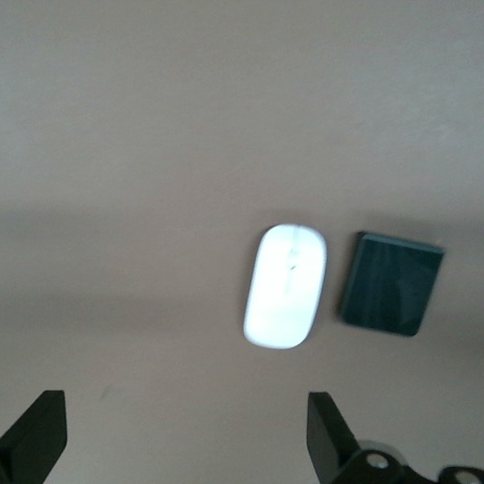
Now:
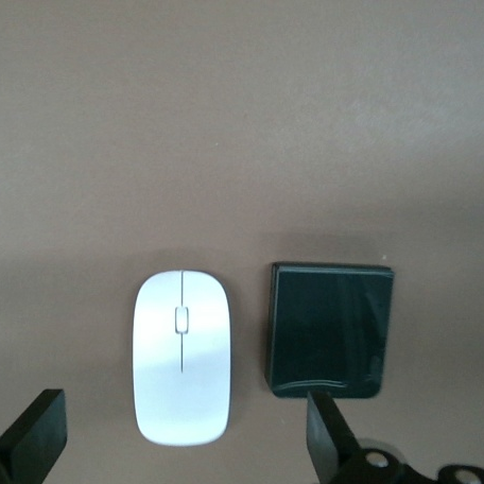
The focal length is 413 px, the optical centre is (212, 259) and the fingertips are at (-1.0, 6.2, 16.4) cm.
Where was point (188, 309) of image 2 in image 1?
[297, 253]
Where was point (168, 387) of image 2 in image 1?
[273, 303]
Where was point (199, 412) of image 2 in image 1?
[288, 325]
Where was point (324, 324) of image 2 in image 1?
[386, 280]
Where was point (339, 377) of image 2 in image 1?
[389, 319]
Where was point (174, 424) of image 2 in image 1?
[270, 330]
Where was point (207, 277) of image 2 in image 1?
[314, 233]
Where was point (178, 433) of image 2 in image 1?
[271, 338]
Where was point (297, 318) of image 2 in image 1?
[368, 273]
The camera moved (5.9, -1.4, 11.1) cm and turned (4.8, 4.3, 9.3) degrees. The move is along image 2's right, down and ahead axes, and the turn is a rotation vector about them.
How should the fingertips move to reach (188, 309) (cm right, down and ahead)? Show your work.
Same point in image 1: (297, 253)
Lens distortion: small
Corrected for the turn = (297, 253) rotated by (-4.8, -4.3, -9.3) degrees = (266, 276)
Disparity in x = 266 − 188 = 78 px
Pixels from centre = 266 − 212 = 54 px
Depth = (focal length × move right − pixels from centre × move ahead) ÷ disparity = (413 × 5.9 − 54 × 11.1) ÷ 78 = (2436.7 − 599.4) ÷ 78 = 1837.3 ÷ 78 = 23.6 cm
Right of the camera = (x − centre x) × depth ÷ focal length = (188 − 212) × 23.6 ÷ 413 = -1.4 cm
Down from the camera = (y − centre y) × depth ÷ focal length = (309 − 259) × 23.6 ÷ 413 = 2.9 cm
From the fingertips = (right, down, depth) − fingertips = (-1.4, 2.9, 23.6) − (-1.0, 6.2, 16.4) = (-0.4, -3.3, 7.2) cm
Between the fingers? no
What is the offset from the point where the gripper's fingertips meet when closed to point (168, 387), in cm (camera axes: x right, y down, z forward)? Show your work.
Same point in image 1: (273, 303)
Lens distortion: small
Corrected for the turn = (273, 303) rotated by (-4.8, -4.3, -9.3) degrees = (251, 330)
Disparity in x = 251 − 168 = 83 px
Pixels from centre = 251 − 212 = 39 px
Depth = (focal length × move right − pixels from centre × move ahead) ÷ disparity = (413 × 5.9 − 39 × 11.1) ÷ 83 = (2436.7 − 432.9) ÷ 83 = 2003.8 ÷ 83 = 24.1 cm
Right of the camera = (x − centre x) × depth ÷ focal length = (168 − 212) × 24.1 ÷ 413 = -2.6 cm
Down from the camera = (y − centre y) × depth ÷ focal length = (387 − 259) × 24.1 ÷ 413 = 7.5 cm
From the fingertips = (right, down, depth) − fingertips = (-2.6, 7.5, 24.1) − (-1.0, 6.2, 16.4) = (-1.6, 1.3, 7.7) cm
Between the fingers? no
